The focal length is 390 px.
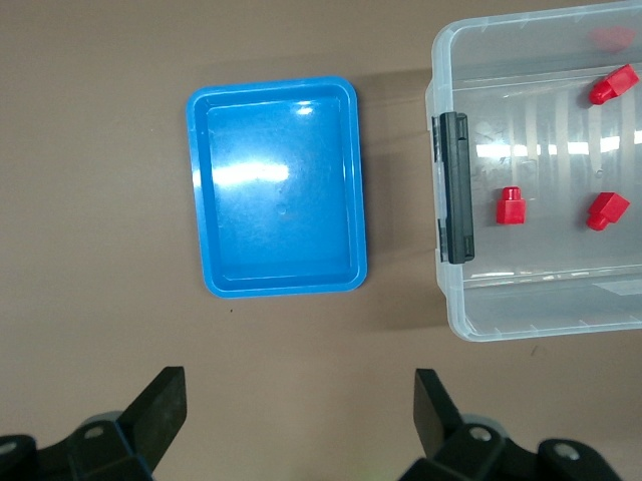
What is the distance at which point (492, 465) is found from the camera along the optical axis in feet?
0.304

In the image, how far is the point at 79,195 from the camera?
0.645 meters

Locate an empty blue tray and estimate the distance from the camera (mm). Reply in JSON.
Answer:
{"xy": [278, 190], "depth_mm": 636}

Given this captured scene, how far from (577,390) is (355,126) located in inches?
23.02

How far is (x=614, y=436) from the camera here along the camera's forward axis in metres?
0.672

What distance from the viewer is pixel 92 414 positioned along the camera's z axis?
0.691 m

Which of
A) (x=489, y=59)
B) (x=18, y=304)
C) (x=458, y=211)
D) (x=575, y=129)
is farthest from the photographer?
(x=18, y=304)

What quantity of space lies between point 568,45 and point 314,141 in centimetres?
37.1

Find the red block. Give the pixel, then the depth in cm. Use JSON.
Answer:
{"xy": [510, 205], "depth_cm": 59.2}

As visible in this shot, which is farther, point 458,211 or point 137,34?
point 137,34

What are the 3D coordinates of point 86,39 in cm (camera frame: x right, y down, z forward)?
(-37.8, -32.8, 61.4)

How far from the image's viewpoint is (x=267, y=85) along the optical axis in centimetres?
58.6

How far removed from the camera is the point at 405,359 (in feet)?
2.180

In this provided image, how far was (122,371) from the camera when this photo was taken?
680 millimetres

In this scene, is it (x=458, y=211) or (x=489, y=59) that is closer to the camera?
(x=458, y=211)

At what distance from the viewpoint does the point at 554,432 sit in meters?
0.674

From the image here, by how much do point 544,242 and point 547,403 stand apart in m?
0.283

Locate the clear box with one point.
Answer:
(449, 292)

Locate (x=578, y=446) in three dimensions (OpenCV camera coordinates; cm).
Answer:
(6.3, 5.0, 9.6)

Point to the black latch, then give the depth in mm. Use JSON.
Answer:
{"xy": [453, 184], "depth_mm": 453}

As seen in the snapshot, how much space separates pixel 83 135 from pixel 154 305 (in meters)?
0.303
